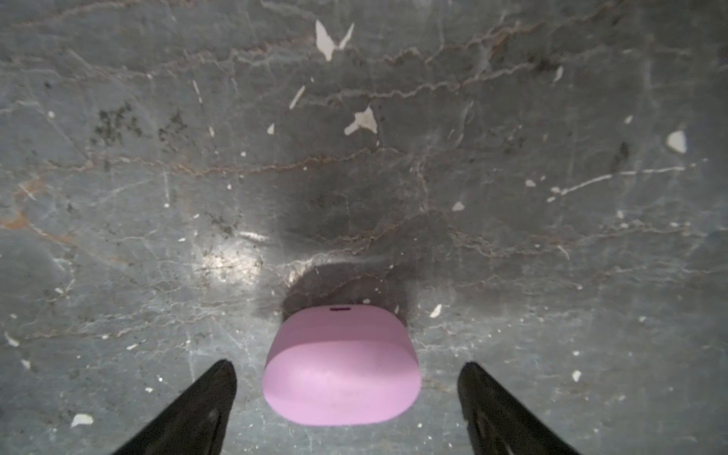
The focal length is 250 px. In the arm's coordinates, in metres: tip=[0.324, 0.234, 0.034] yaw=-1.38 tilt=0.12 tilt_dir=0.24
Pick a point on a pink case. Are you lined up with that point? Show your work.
Pink case: pixel (342, 367)
Where the gripper would land: (346, 373)
Error right in the picture: about -0.002 m
Error up in the picture: about 0.007 m
Picture right, in the arm's axes = (cos(yaw), sin(yaw)) = (cos(-1.38), sin(-1.38)) = (0.190, -0.982)
Picture up, in the arm's axes = (-sin(yaw), cos(yaw)) = (0.982, 0.190)
Move = error right * picture right + error up * picture up = -0.002 * (0.190, -0.982) + 0.007 * (0.982, 0.190) = (0.006, 0.003) m
Goal = tip + move = (0.324, 0.234) + (0.006, 0.003) = (0.330, 0.237) m
Distance to move = sqrt(0.006^2 + 0.003^2) = 0.007 m
Lined up (within 0.02 m)? 0.007 < 0.02, so yes
